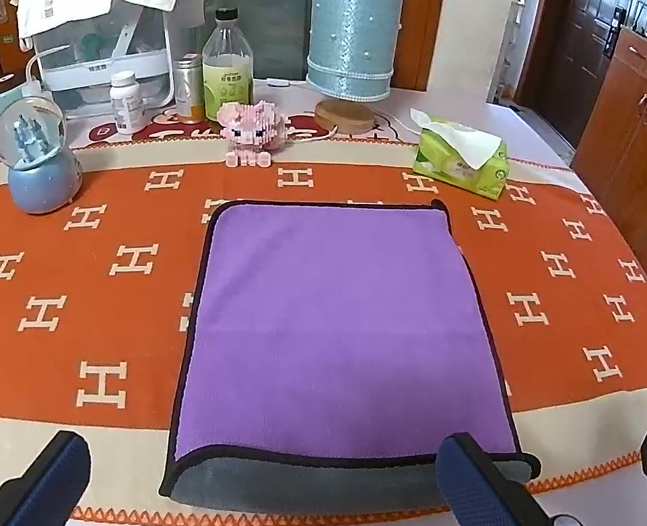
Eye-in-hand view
the point at <441, 314> camera depth (m): 0.399
camera-to-point at <253, 10> distance (m): 0.720
range to the white dish rack at <106, 44> (m): 0.560
